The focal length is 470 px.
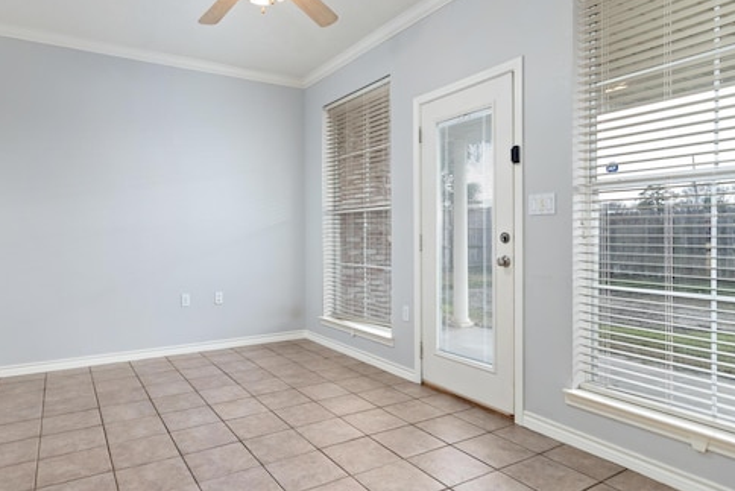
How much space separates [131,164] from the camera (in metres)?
4.03

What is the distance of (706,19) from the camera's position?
2.11 meters

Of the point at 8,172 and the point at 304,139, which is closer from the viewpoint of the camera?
the point at 8,172

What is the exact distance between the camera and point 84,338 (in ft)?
12.4

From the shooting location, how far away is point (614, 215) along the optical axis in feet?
7.98

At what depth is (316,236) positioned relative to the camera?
15.9ft

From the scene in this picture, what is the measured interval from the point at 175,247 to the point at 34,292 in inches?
46.2

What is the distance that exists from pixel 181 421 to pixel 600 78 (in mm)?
2984

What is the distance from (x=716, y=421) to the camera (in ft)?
6.69

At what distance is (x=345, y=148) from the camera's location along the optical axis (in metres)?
4.52

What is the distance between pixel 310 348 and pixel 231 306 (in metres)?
0.89

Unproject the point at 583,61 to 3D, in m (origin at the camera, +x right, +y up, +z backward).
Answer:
(1.11, 0.95, -2.53)

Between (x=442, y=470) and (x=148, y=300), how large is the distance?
3.05m

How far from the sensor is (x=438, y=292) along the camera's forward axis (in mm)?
3403

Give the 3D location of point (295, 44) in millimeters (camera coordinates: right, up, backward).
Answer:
(-636, 1733, -4048)

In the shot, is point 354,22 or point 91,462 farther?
point 354,22

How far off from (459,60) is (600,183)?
1.29 metres

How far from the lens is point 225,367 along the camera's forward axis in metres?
3.87

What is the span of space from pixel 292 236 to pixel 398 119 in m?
1.85

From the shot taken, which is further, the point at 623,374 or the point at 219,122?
the point at 219,122

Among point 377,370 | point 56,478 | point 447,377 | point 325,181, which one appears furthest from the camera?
point 325,181

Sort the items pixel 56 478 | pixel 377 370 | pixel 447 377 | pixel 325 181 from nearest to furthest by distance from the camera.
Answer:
pixel 56 478 < pixel 447 377 < pixel 377 370 < pixel 325 181

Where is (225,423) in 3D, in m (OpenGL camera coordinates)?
(-0.85, -1.06, -2.70)
